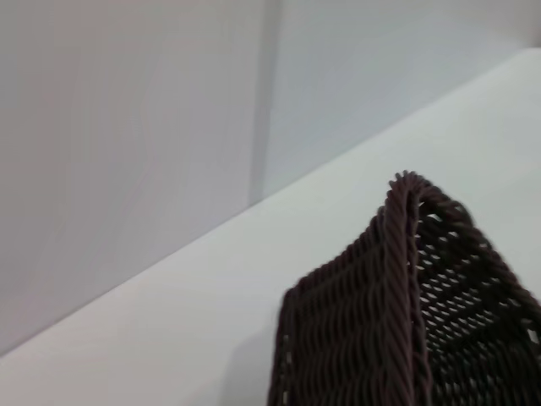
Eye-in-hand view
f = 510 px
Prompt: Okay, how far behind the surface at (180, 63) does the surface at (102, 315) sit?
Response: 7.6 centimeters

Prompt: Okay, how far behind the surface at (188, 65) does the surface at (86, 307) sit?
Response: 8.4 centimeters

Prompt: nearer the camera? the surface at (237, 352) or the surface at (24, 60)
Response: The surface at (24, 60)

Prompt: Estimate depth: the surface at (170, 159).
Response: 46.7 centimeters

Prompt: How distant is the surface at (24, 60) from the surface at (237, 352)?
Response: 27.8 centimeters

